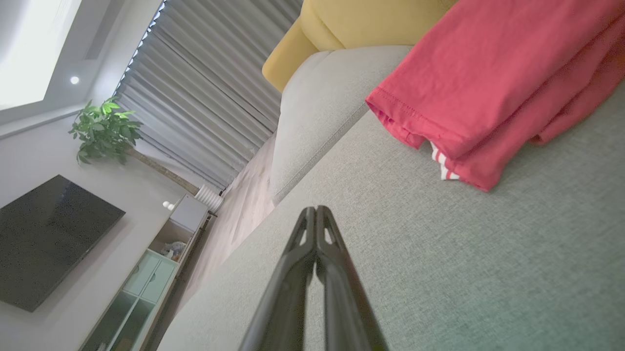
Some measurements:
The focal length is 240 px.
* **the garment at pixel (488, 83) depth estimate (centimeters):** 16.0
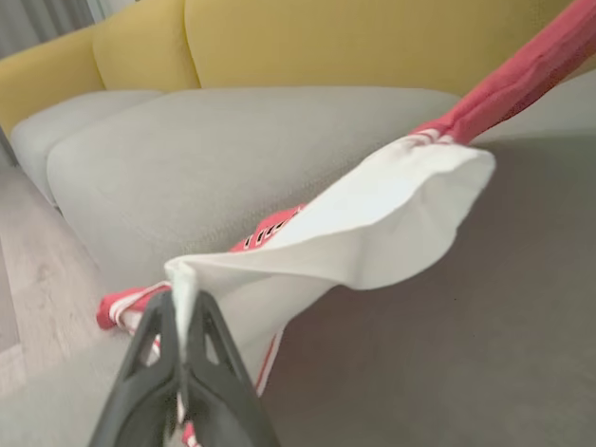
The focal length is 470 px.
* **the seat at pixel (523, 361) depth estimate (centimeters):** 23.6
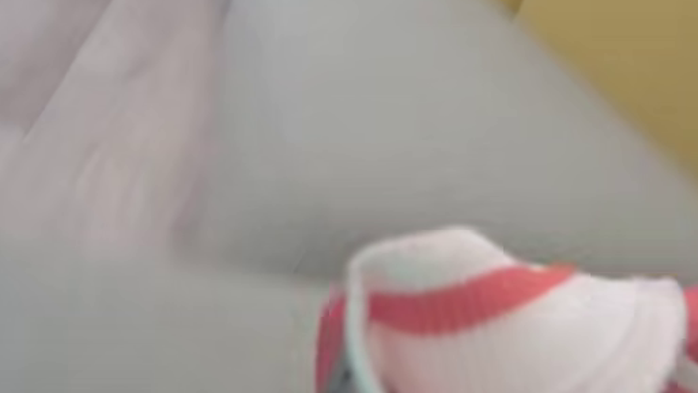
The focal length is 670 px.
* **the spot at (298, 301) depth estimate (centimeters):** 31.8
